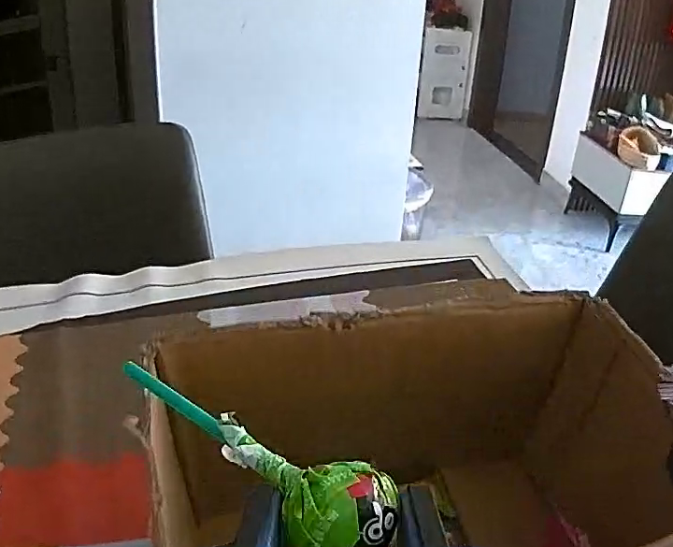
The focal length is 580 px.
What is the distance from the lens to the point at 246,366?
0.258 m

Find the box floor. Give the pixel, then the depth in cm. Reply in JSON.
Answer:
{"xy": [490, 497], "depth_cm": 33.8}

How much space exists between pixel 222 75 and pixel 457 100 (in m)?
2.589

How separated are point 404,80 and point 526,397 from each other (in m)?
1.121

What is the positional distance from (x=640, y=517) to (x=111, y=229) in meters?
0.608

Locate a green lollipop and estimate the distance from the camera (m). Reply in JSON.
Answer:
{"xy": [342, 526], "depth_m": 0.104}

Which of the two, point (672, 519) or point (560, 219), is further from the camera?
point (560, 219)

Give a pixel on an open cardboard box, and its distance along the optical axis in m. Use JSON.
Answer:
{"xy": [590, 377], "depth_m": 0.294}

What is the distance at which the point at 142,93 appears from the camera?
117.6 cm

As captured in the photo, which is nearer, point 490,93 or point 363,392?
point 363,392

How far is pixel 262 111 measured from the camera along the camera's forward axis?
1269 millimetres

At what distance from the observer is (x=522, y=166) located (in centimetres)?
300.0

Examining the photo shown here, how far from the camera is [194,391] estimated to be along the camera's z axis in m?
0.259

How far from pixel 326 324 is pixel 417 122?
3412 millimetres

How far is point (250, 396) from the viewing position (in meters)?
0.270

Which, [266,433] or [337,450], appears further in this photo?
[337,450]

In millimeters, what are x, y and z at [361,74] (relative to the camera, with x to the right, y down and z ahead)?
(56, -464, 1278)

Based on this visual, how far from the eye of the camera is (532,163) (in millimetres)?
2962

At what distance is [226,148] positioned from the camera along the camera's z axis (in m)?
1.298

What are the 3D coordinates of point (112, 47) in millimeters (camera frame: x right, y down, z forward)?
(-523, -553, 1223)
